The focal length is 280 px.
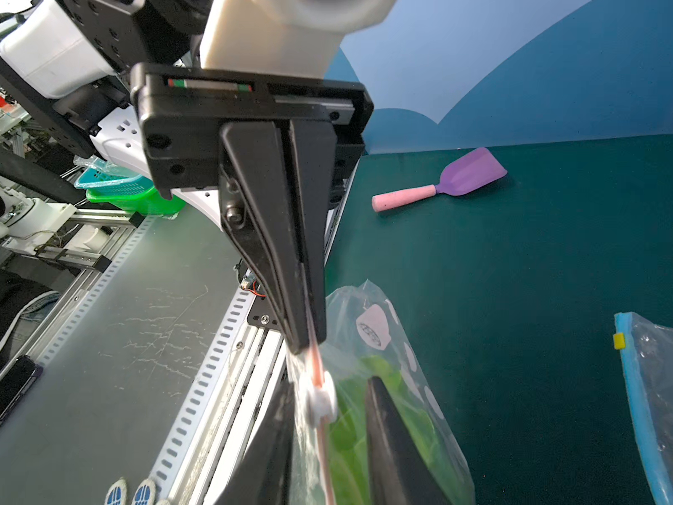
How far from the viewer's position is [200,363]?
0.430 m

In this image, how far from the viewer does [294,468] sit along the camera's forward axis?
0.071 meters

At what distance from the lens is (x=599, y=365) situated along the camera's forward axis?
0.305 meters

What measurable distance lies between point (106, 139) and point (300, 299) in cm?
32.5

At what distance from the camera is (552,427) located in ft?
0.947

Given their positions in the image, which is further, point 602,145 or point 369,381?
point 602,145

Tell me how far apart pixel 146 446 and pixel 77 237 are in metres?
0.638

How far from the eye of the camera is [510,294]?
365 mm

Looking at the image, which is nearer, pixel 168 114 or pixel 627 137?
pixel 168 114

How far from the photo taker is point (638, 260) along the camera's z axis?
0.348 meters

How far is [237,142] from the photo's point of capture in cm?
9.5

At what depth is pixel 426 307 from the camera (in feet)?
1.264

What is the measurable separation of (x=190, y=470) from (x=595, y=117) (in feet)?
2.414

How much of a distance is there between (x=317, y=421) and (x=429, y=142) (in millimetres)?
597

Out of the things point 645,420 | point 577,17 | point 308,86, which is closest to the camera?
point 308,86

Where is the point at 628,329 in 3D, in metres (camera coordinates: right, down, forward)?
(0.275, 0.068, 0.287)

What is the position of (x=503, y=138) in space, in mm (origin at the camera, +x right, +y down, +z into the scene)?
(296, -191, 515)
